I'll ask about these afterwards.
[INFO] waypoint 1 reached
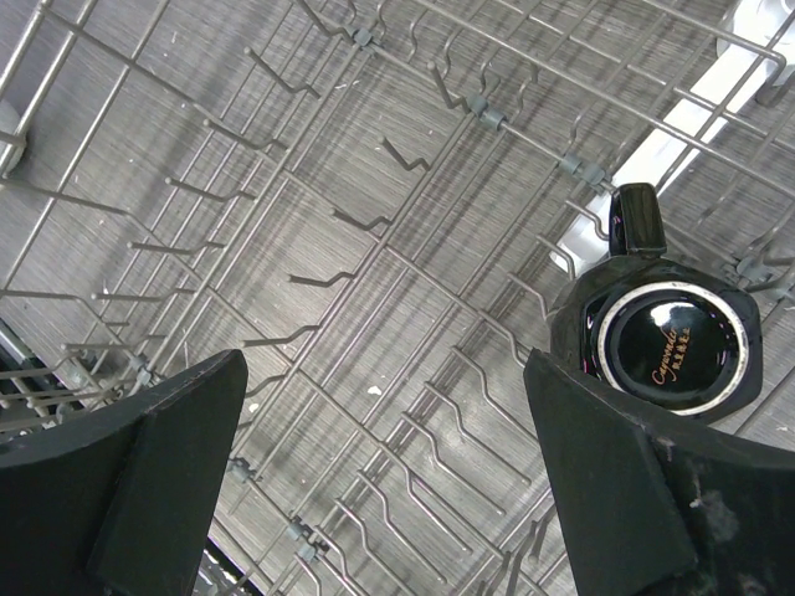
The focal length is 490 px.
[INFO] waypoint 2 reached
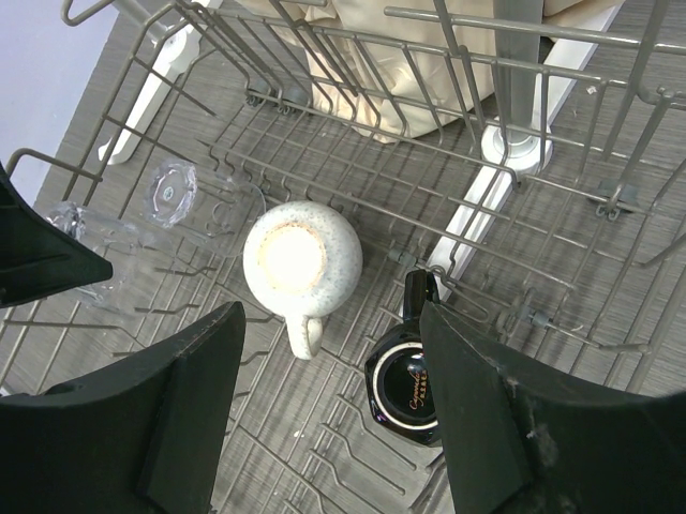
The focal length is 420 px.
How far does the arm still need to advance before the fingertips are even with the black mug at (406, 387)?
0.5 inches
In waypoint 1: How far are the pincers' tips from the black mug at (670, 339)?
4.0 inches
